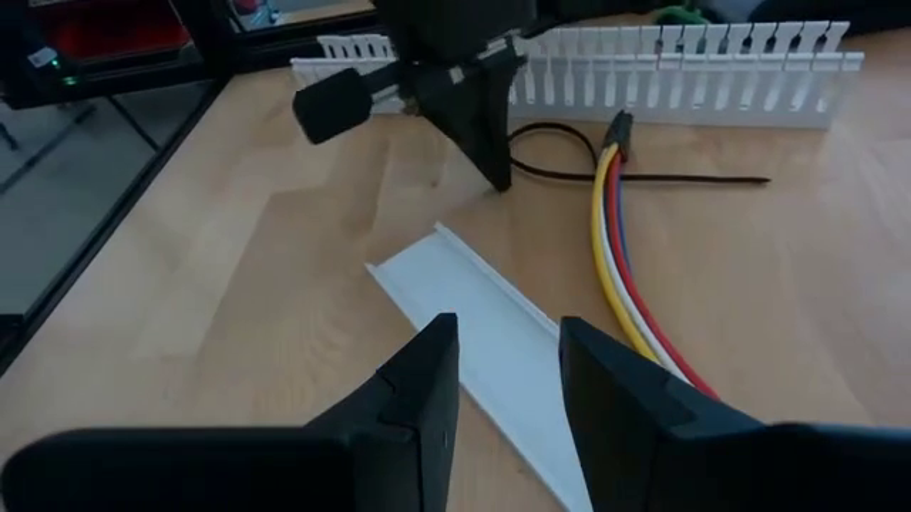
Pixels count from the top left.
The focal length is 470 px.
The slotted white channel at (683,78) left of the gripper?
no
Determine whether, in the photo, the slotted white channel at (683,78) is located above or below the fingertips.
above
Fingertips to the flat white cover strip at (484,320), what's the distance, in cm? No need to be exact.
13 cm
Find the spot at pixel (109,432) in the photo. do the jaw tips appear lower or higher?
higher
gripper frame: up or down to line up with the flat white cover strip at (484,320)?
down
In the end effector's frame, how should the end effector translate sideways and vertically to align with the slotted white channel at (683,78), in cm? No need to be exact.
14 cm to the right, then 6 cm up
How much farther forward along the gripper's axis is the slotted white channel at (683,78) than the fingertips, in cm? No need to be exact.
24 cm
